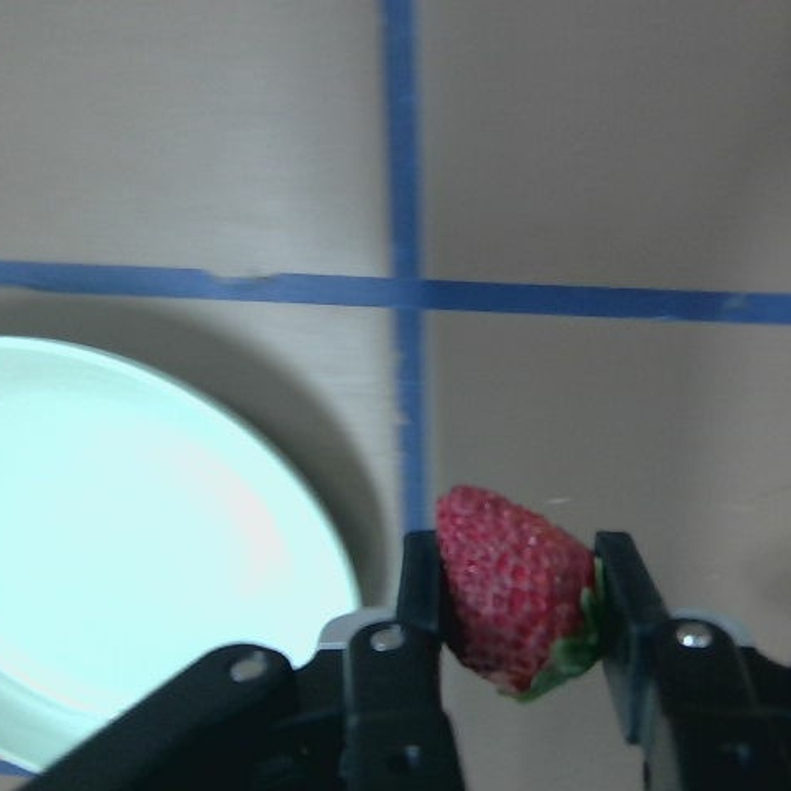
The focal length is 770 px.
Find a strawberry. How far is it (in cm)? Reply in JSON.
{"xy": [523, 577], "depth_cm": 13.2}
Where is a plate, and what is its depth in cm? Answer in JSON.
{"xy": [119, 531], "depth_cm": 28.0}
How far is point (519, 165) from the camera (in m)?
0.220
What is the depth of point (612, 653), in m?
0.138
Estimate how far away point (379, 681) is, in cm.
10.1
